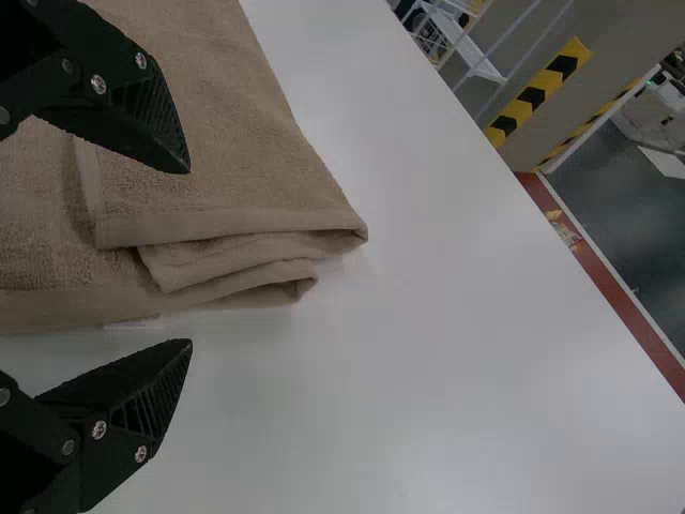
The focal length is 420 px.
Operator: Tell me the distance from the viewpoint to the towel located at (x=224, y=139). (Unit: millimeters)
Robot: 295 mm
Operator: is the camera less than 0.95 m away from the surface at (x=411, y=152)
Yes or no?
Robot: yes
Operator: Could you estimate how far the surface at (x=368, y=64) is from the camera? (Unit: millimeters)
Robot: 526 mm
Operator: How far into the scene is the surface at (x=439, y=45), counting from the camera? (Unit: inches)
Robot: 94.5 in
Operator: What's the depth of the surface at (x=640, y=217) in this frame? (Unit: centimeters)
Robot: 371.6 cm
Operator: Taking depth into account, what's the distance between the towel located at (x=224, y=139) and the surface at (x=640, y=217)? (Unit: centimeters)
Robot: 436.1 cm
